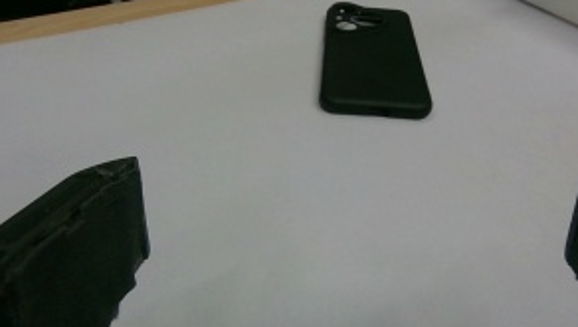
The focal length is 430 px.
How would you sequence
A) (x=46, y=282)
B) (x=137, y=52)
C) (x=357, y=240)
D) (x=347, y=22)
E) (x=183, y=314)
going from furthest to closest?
(x=347, y=22)
(x=137, y=52)
(x=357, y=240)
(x=183, y=314)
(x=46, y=282)

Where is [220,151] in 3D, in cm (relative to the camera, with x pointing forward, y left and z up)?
(25.7, 4.0, 0.7)

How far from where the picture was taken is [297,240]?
21.0 cm

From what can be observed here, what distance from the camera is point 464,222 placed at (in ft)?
0.720

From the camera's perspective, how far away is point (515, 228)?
0.217 metres

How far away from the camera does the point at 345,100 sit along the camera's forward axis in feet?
0.937

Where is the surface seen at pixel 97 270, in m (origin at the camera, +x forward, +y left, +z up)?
(0.075, 0.032, -0.018)

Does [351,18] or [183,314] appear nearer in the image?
[183,314]

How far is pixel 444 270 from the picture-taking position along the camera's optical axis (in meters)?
0.198

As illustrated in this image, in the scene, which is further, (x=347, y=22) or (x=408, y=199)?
(x=347, y=22)

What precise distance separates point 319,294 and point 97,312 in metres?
0.126

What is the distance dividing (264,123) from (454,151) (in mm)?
121

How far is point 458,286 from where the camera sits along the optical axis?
0.192 metres

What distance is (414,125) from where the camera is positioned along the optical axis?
280 millimetres

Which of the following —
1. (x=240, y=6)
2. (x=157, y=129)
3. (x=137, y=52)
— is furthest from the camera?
(x=240, y=6)

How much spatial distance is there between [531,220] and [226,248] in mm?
160

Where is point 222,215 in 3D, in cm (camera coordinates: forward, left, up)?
(22.1, 3.3, -2.6)

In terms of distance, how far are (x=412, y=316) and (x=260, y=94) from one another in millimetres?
182

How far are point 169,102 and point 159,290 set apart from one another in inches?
5.68

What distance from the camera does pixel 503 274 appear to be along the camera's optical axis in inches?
7.75

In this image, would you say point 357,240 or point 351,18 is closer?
point 357,240

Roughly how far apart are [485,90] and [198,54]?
0.734ft

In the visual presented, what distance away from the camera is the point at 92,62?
329 millimetres
